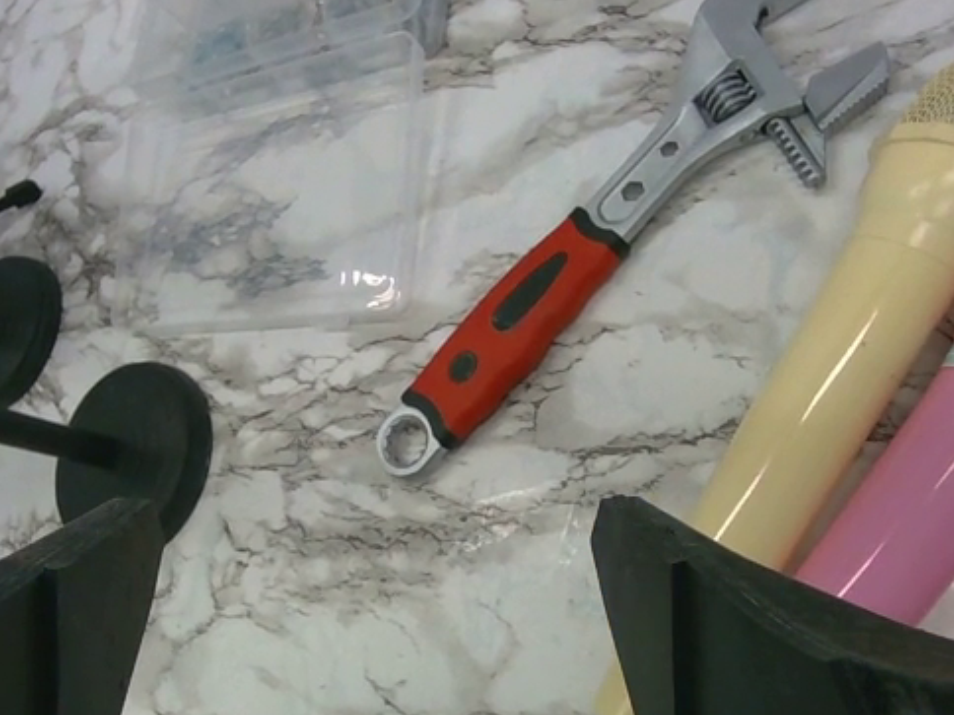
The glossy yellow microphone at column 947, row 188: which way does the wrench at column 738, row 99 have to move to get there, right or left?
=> right
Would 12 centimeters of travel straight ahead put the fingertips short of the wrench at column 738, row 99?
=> Yes
